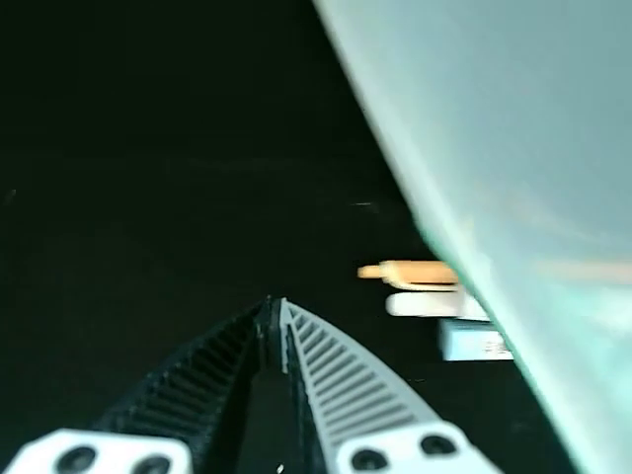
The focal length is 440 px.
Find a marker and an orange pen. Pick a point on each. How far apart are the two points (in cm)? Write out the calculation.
Marker: at (430, 305), depth ≈ 22.3 cm
Orange pen: at (415, 272), depth ≈ 21.8 cm
Gap across the image ≈ 1.9 cm
Depth gap = 22.3 - 21.8 = 0.5 cm
Straight-line distance = √(gap across the image² + depth gap²) = √(1.9² + 0.5²) = 2.0 cm
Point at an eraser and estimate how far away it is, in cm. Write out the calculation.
Pixel: (474, 342)
Edges: (438, 340), (503, 340)
Span in the image = 503 - 438 = 65 px
Physical span ≈ 3.2 cm
Distance from the camera = focal length × physical span / span in the image = 440 × 3.2 / 65 = 21.7 cm
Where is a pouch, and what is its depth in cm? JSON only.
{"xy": [513, 148], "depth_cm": 20.6}
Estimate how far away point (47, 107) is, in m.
0.204
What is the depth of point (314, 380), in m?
0.098
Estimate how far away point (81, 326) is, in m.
0.231
